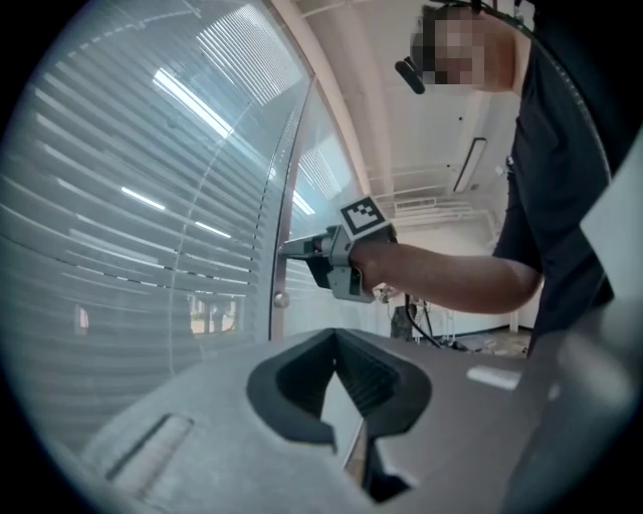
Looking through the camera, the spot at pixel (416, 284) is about 0.192 m away.
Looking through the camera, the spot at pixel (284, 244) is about 0.274 m away.
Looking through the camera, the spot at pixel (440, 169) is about 2.264 m away.
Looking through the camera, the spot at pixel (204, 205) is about 0.178 m away.
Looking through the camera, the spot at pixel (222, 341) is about 0.181 m away.
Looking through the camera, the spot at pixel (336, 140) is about 0.930 m away.
